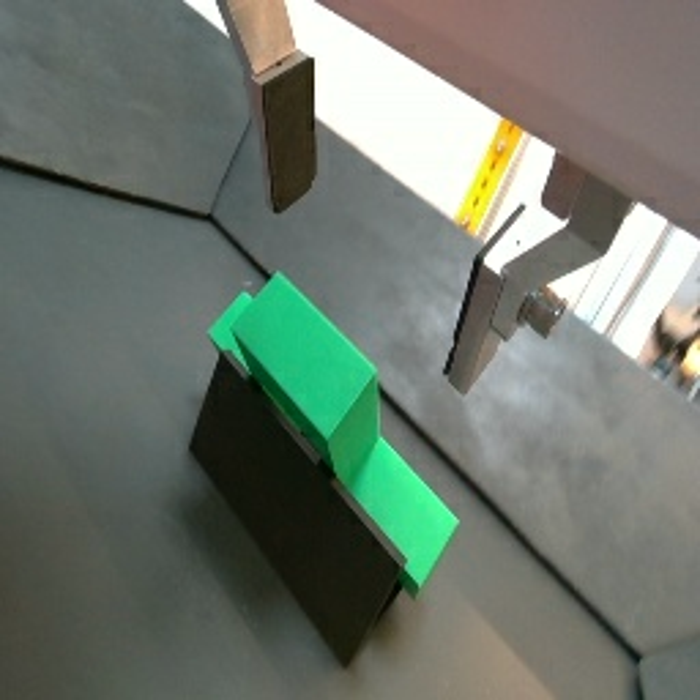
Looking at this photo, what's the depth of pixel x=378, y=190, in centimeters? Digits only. 54.3
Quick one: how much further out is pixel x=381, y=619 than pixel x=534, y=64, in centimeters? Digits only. 16.1
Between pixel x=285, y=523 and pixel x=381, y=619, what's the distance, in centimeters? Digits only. 6.6
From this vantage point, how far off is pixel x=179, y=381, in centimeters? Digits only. 27.4
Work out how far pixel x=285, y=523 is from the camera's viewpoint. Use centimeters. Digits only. 20.4
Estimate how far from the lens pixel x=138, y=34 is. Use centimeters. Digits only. 46.0
